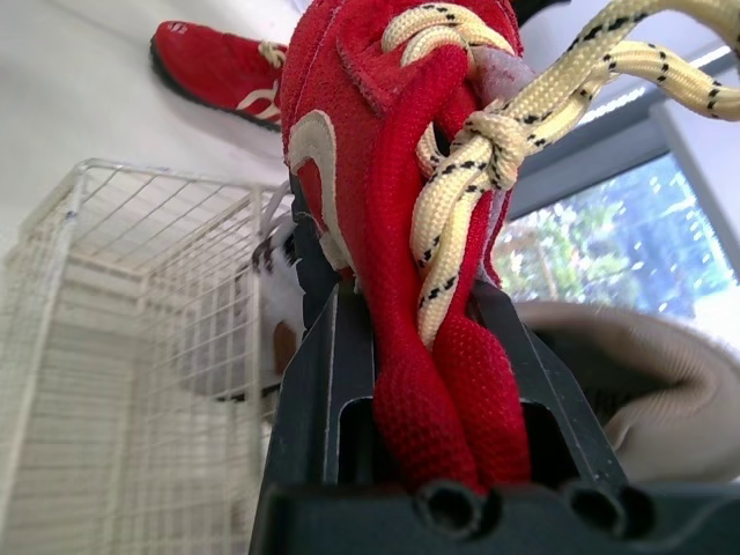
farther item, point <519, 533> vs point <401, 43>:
Point <401, 43>.
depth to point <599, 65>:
6 centimetres.
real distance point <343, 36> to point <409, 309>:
6 centimetres.
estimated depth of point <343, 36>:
9 centimetres.
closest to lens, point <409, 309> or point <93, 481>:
Point <409, 309>.
